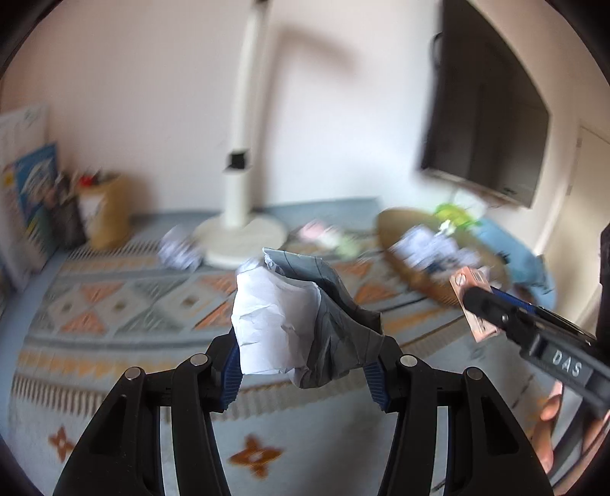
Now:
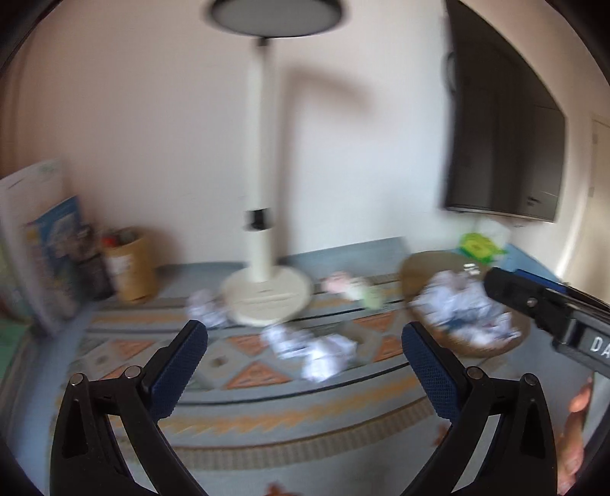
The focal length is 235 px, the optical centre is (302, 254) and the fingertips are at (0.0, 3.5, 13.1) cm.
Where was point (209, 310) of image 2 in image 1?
[181, 248]
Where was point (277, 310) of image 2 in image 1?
[252, 252]
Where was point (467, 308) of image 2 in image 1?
[447, 254]
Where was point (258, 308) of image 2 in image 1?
[232, 250]
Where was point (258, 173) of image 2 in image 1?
[243, 116]
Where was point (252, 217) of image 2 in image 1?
[232, 160]
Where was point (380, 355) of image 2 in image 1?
[361, 299]
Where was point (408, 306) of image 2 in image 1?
[386, 253]
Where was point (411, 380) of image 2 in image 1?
[399, 323]
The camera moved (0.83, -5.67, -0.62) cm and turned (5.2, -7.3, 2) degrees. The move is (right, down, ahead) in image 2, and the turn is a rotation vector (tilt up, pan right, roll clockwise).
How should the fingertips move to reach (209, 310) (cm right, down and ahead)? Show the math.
In image 1: (181, 248)
Lens distortion: too large to triangulate
Depth by eye ≈ 31.2 cm
Right of the camera ≈ -13.4 cm
Down from the camera ≈ 8.0 cm
Offset = (right, down, depth) - fingertips = (-13.4, 8.0, 31.2) - (0.0, 3.5, 13.1) = (-13.4, 4.5, 18.1) cm
Between the fingers? no
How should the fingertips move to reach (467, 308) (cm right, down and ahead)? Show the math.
In image 1: (447, 254)
Lens distortion: too large to triangulate
Depth by eye ≈ 25.6 cm
Right of the camera ≈ 22.5 cm
Down from the camera ≈ 7.3 cm
Offset = (right, down, depth) - fingertips = (22.5, 7.3, 25.6) - (0.0, 3.5, 13.1) = (22.5, 3.8, 12.5) cm
Between the fingers? no
